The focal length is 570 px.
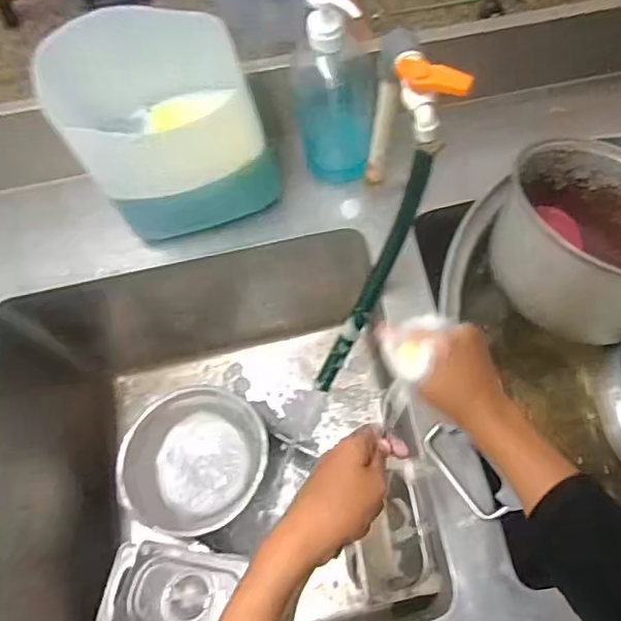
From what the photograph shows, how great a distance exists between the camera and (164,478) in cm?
91.0

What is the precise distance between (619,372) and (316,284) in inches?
17.16

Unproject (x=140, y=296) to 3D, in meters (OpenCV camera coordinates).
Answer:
(-0.272, -0.021, 1.020)

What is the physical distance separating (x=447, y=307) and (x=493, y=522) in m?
0.23

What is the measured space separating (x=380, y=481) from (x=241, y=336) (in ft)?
1.77

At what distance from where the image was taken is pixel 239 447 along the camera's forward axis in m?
0.90

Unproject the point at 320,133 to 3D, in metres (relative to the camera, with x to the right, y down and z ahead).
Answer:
(0.019, -0.217, 0.719)

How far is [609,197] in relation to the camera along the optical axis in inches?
26.87

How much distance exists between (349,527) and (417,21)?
2.290ft

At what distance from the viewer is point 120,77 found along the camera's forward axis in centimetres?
66.6

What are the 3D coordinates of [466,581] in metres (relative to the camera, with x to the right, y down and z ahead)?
(0.156, 0.266, 0.540)

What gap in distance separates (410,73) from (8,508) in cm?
63.0

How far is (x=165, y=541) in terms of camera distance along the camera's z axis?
799mm

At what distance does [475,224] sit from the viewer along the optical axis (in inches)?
25.49

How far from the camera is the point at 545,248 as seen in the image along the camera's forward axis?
1.839 feet

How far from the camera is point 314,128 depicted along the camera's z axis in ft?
2.37

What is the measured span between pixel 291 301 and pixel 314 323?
4.8 cm

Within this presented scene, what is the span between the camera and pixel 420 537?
2.495 ft
